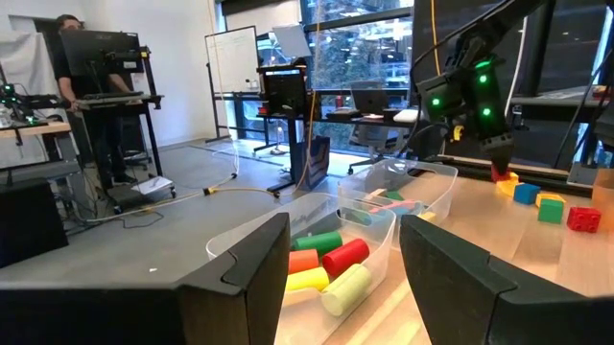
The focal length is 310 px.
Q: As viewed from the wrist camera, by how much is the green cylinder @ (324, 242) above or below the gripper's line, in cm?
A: 16.8 cm down
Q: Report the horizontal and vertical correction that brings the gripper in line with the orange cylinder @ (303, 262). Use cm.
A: 1.8 cm left, then 17.0 cm down
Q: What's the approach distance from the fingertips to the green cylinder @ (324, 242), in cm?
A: 25.9 cm
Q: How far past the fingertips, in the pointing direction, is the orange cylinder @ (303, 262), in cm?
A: 22.0 cm
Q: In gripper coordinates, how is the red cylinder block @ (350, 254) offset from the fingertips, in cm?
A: 4.0 cm right, then 16.9 cm down, then 23.4 cm forward
